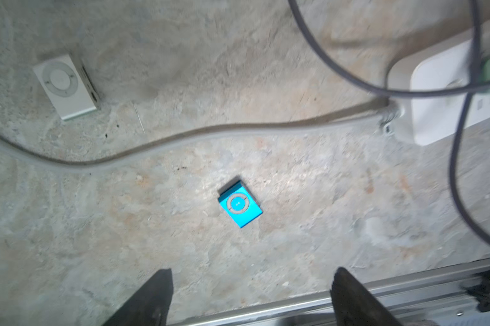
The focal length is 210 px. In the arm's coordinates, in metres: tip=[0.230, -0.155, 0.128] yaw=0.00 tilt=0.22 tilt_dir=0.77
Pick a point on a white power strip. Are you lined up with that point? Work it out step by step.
White power strip: at (434, 69)
Going straight down, the gripper lands at: (233, 171)
Offset right in the picture ≈ 0.164 m
Offset up in the picture ≈ 0.085 m
Picture right, in the arm's axes = (cos(yaw), sin(yaw)) = (cos(0.00), sin(0.00)) = (1.000, 0.000)
Picture up, in the arm's axes = (-sin(yaw), cos(yaw)) = (0.000, 1.000)
Move = offset right × picture right + offset up × picture up = 0.164 × (1.000, 0.000) + 0.085 × (0.000, 1.000) = (0.164, 0.085) m
Goal = tip + move = (0.230, -0.155) + (0.164, 0.085) = (0.394, -0.070) m
Distance to move = √(0.164² + 0.085²) = 0.185 m
Lined up (within 0.02 m)? 0.185 ≥ 0.02, so no
